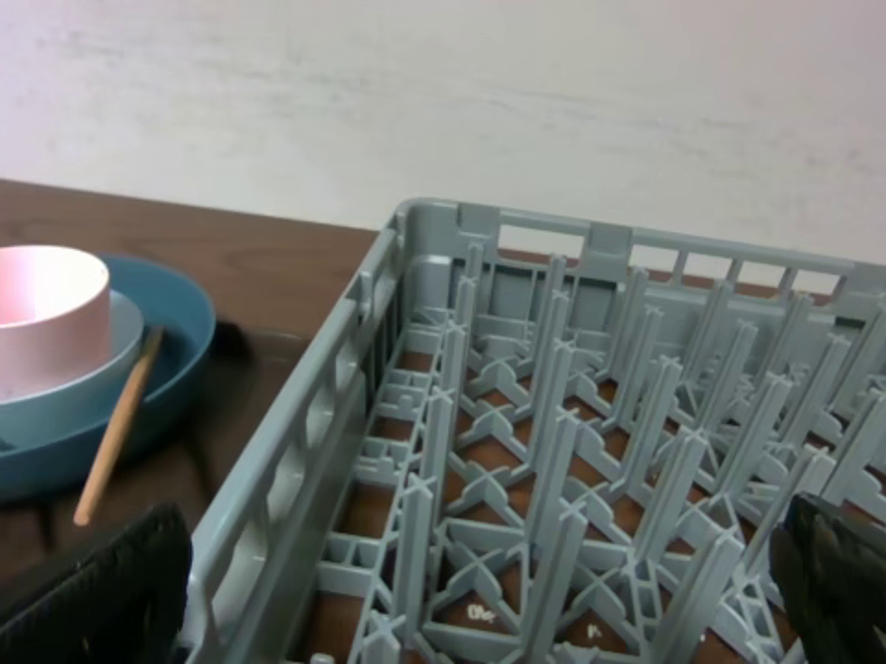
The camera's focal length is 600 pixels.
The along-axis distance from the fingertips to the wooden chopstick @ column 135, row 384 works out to 17.6 centimetres.
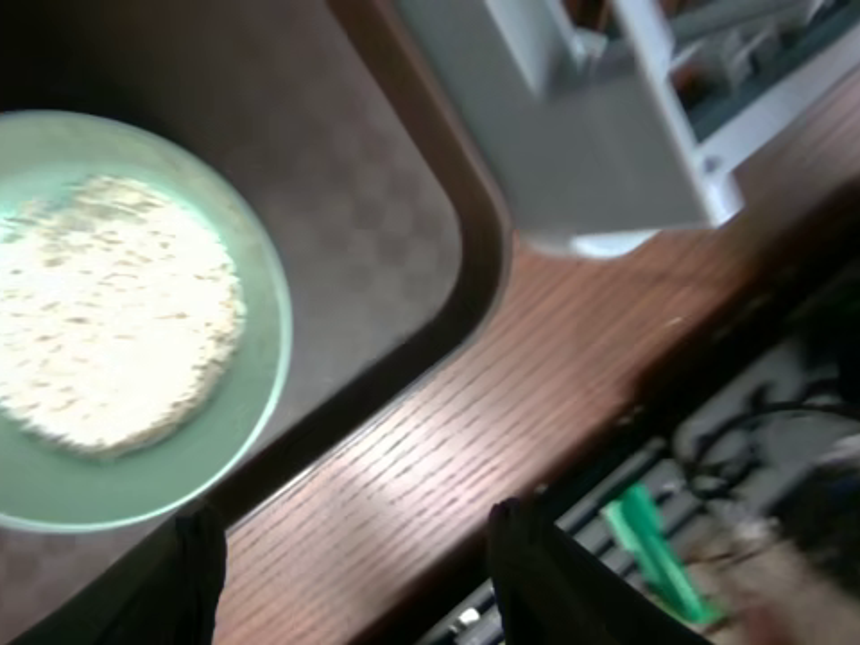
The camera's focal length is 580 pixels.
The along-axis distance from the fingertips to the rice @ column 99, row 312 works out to 10.7 centimetres.
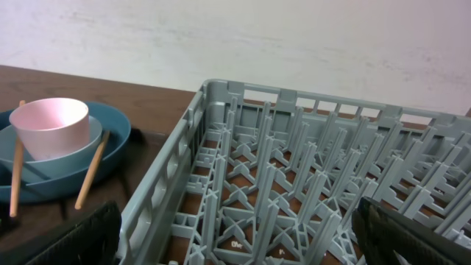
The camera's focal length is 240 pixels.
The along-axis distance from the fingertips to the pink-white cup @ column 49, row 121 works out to 20.2 centimetres.
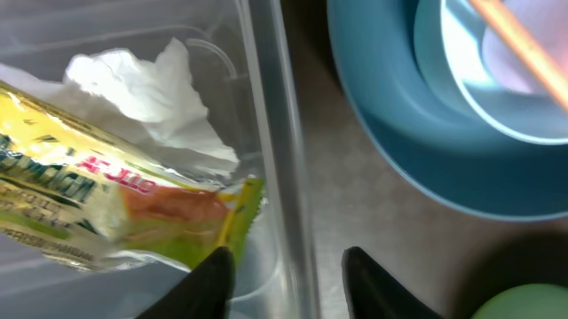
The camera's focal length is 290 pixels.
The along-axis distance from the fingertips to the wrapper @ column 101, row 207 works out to 2.0 centimetres.
